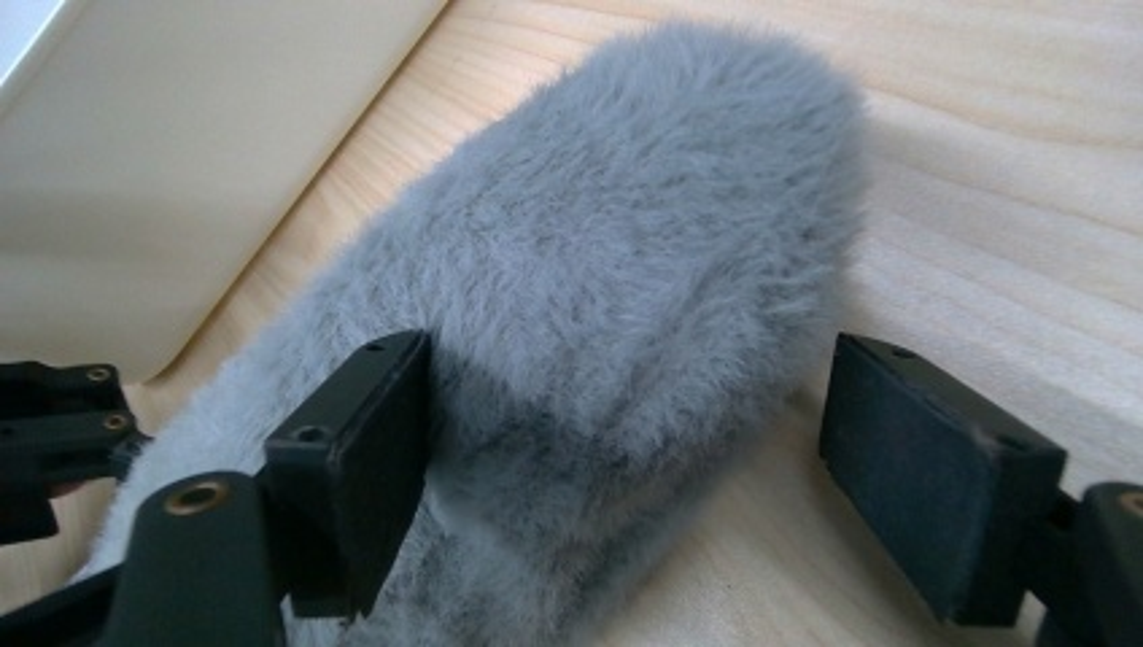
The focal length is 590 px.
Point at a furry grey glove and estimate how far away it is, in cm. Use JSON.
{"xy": [605, 254], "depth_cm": 8.8}
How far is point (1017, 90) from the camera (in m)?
0.123
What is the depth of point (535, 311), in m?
0.088
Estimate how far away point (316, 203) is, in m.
0.242
